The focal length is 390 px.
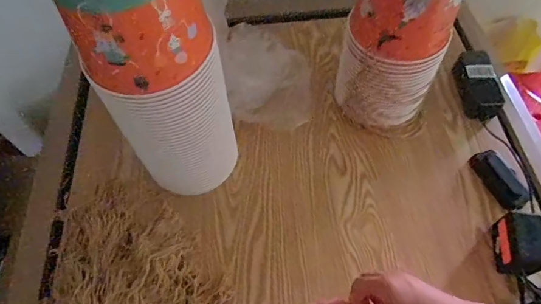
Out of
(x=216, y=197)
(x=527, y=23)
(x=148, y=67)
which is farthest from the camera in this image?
(x=527, y=23)

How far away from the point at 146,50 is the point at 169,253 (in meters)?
0.326

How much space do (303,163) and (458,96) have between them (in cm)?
32.7

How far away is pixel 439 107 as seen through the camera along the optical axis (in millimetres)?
748

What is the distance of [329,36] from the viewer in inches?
33.81

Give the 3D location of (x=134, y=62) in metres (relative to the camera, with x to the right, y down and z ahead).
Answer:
(-0.141, -0.092, 0.400)

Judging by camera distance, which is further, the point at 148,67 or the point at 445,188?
the point at 445,188

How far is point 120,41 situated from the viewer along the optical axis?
37.6 cm

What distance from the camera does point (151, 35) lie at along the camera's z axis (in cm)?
37.9

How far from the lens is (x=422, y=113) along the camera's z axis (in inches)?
29.45

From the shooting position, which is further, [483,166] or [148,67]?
[483,166]

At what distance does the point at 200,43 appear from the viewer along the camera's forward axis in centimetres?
44.5

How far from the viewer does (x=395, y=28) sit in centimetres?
53.9

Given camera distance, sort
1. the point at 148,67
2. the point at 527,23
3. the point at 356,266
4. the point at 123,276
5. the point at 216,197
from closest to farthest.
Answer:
the point at 148,67, the point at 123,276, the point at 356,266, the point at 216,197, the point at 527,23

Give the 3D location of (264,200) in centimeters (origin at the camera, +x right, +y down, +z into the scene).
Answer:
(-1.0, 8.3, 66.6)

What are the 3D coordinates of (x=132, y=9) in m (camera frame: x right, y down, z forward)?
(-0.126, -0.131, 0.356)

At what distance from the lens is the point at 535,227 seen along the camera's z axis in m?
0.557

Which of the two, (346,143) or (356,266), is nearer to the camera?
(356,266)

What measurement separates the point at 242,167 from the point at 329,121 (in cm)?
18.9

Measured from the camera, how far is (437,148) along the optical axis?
71.6cm

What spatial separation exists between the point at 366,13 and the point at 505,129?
14.52 inches

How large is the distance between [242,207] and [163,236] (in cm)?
13.7

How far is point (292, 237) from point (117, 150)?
1.171 ft
